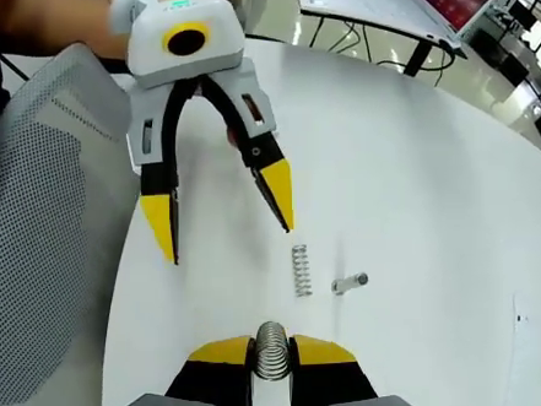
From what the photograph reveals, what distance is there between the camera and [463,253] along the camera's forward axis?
28.7 cm

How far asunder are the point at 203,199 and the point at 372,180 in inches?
8.19

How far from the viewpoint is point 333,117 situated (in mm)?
360

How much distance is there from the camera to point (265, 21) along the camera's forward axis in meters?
1.915

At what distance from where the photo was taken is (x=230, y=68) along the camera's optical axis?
0.167 m

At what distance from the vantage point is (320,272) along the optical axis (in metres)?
0.256

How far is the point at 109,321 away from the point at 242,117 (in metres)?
0.231

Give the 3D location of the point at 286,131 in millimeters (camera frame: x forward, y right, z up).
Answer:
(335, 21, 94)

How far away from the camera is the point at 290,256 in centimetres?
26.0

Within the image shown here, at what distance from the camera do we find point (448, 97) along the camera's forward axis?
1.498 feet

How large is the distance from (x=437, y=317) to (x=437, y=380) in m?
0.082

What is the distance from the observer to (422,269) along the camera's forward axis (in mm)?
270

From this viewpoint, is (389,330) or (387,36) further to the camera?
(387,36)

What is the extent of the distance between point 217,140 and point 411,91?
0.394 meters

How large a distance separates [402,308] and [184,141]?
0.327 metres

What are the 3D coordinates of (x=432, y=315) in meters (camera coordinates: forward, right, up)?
(0.244, 0.194, -0.128)

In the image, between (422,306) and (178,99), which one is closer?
(178,99)

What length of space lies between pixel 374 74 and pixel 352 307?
1.397ft

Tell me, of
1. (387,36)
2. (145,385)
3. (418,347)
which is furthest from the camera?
(387,36)

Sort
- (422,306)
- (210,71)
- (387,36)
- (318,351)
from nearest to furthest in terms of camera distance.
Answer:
1. (318,351)
2. (210,71)
3. (422,306)
4. (387,36)

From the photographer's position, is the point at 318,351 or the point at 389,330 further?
the point at 389,330

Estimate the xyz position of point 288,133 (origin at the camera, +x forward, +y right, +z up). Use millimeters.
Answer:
(334, 24, 92)

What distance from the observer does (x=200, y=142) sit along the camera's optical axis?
1.027ft
